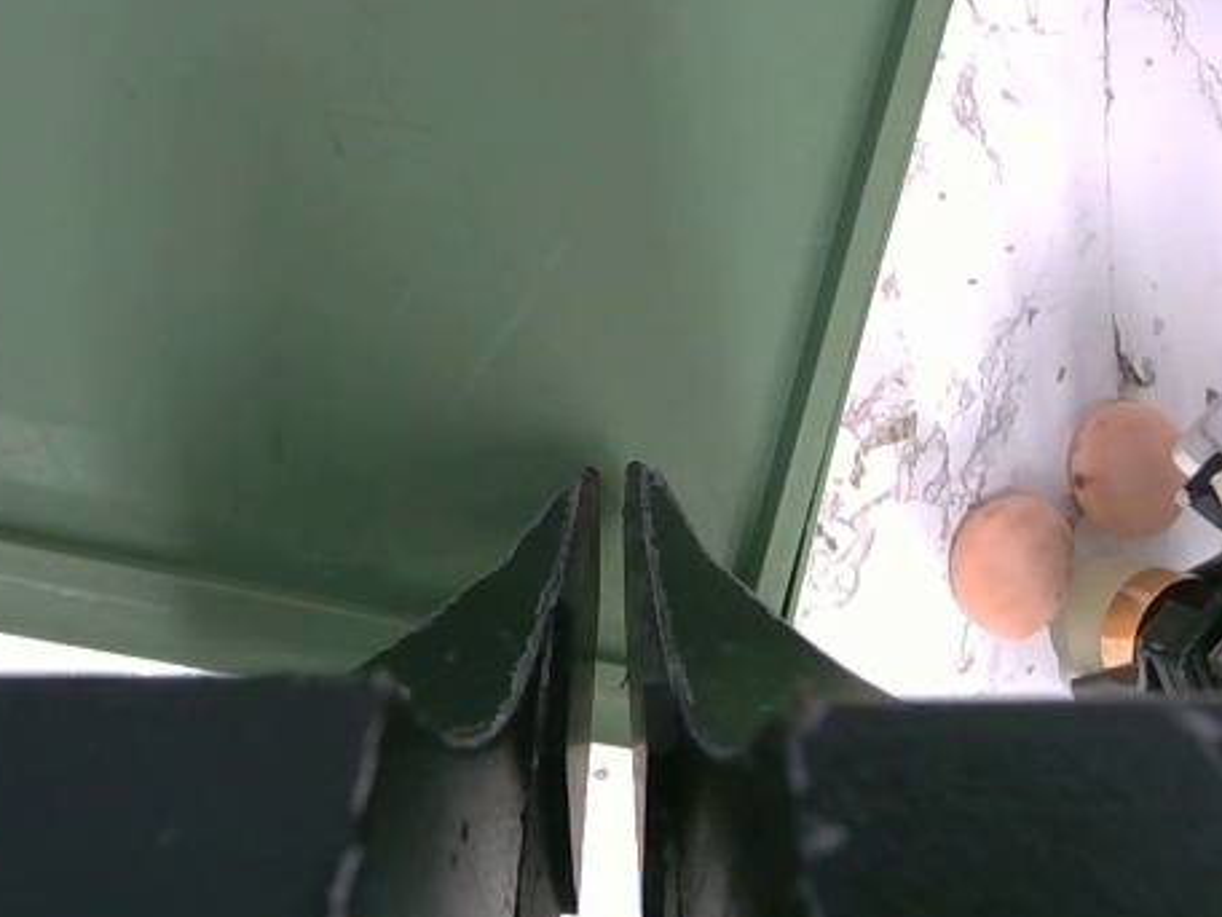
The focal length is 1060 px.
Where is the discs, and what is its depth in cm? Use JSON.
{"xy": [1011, 561], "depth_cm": 42.8}
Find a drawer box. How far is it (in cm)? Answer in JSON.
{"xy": [285, 116], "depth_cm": 13.6}
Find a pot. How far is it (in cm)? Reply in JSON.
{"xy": [1097, 615], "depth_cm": 44.6}
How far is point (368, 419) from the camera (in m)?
0.14
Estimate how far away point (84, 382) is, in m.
0.13
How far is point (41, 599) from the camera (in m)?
0.13
